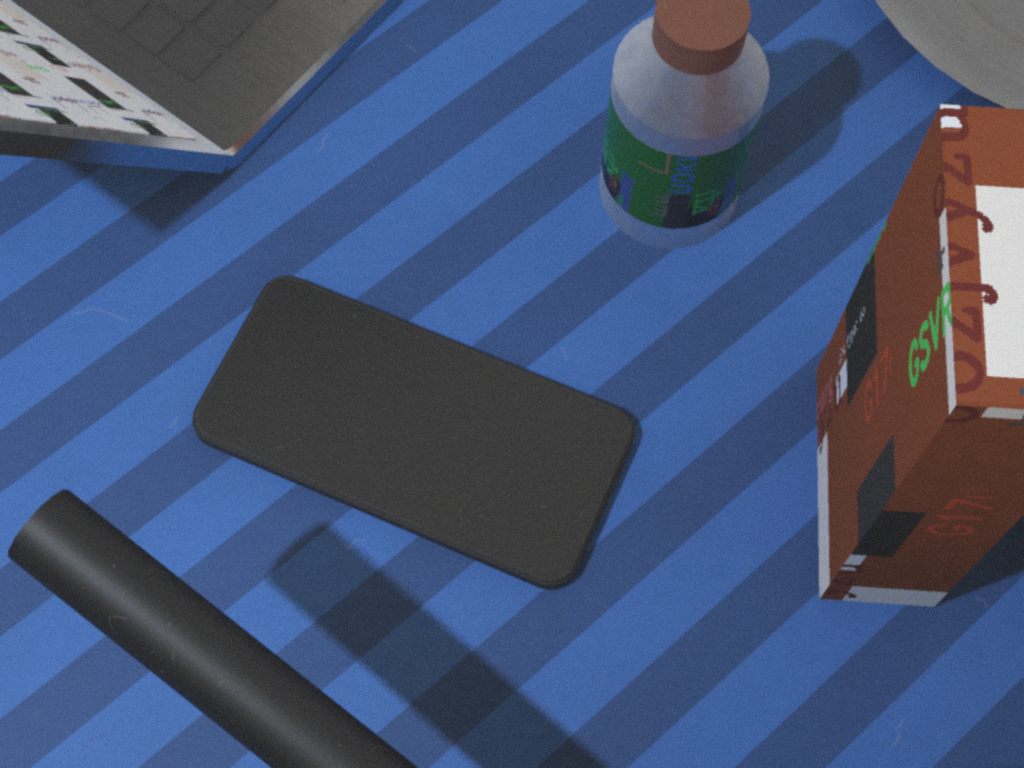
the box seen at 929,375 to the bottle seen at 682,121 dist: 15 cm.
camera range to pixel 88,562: 37 cm.
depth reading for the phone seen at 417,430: 53 cm.
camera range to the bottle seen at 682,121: 50 cm.
